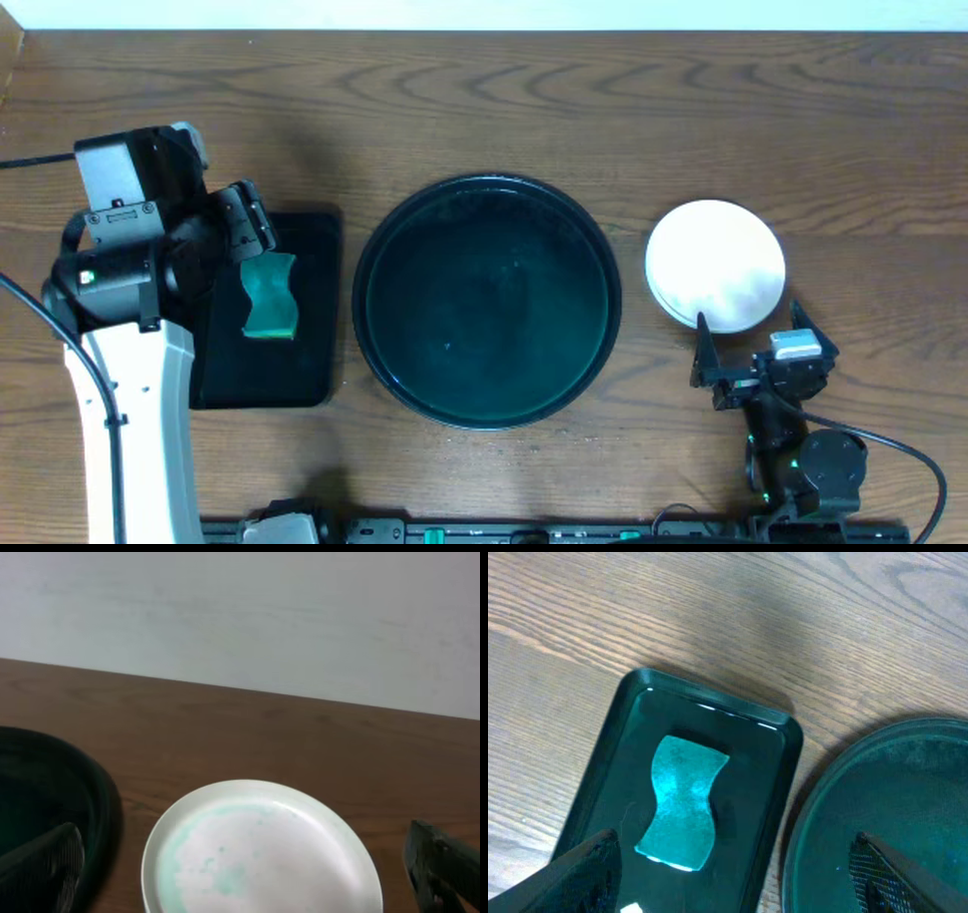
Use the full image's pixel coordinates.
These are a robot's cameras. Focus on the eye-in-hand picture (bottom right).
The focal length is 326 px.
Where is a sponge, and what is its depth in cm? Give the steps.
Position in the image: (679, 802)
Opposite edges: (670, 865), (694, 742)
Size in pixels = √((694 − 670)² + (865 − 742)²) = 125 px
Physical size ≈ 11.5 cm
Distance = focal length × physical size ÷ size in pixels = 326 × 11.5 ÷ 125 = 30.0 cm
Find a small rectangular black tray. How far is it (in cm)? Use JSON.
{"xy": [764, 747], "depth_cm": 35.4}
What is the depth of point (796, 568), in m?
0.40
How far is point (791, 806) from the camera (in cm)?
34.7
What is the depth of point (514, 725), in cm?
33.4
